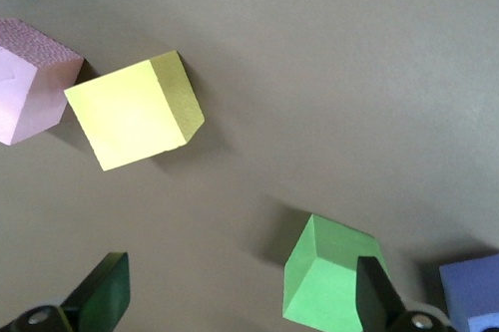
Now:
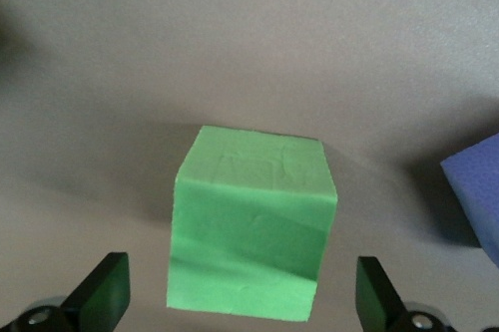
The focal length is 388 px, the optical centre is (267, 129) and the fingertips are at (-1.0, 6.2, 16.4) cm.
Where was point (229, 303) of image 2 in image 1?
[317, 322]
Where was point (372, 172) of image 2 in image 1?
[401, 264]
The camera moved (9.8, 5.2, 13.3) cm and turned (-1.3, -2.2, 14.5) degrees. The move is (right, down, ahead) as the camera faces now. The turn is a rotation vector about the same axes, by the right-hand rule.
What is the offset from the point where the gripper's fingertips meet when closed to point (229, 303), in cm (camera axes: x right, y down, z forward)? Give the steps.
Match in image 1: (317, 322)
Lens distortion: small
With the camera's turn undone = (317, 322) rotated by (1.3, 2.2, -14.5) degrees = (377, 292)
Parallax in x = 377 - 229 = 148 px
Pixels from centre = 377 - 267 = 110 px
Depth = (focal length · move right - pixels from centre · move ahead) / parallax = (388 · 9.8 - 110 · 13.3) / 148 = (3802.4 - 1463) / 148 = 2339.4 / 148 = 15.8 cm
Right of the camera = (x - centre x) · depth / focal length = (229 - 267) · 15.8 / 388 = -1.5 cm
Down from the camera = (y - centre y) · depth / focal length = (303 - 129) · 15.8 / 388 = 7.1 cm
Offset = (right, down, depth) - fingertips = (-1.5, 7.1, 15.8) - (-1.0, 6.2, 16.4) = (-0.5, 0.9, -0.6) cm
Between the fingers? yes
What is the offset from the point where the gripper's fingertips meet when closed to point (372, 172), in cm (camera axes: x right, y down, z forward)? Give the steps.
Match in image 1: (401, 264)
Lens distortion: small
With the camera's turn undone = (401, 264) rotated by (1.3, 2.2, -14.5) degrees = (446, 216)
Parallax in x = 446 - 372 = 74 px
Pixels from centre = 446 - 267 = 179 px
Depth = (focal length · move right - pixels from centre · move ahead) / parallax = (388 · 9.8 - 179 · 13.3) / 74 = (3802.4 - 2380.7) / 74 = 1421.7 / 74 = 19.2 cm
Right of the camera = (x - centre x) · depth / focal length = (372 - 267) · 19.2 / 388 = 5.2 cm
Down from the camera = (y - centre y) · depth / focal length = (172 - 129) · 19.2 / 388 = 2.1 cm
Offset = (right, down, depth) - fingertips = (5.2, 2.1, 19.2) - (-1.0, 6.2, 16.4) = (6.2, -4.1, 2.8) cm
Between the fingers? no
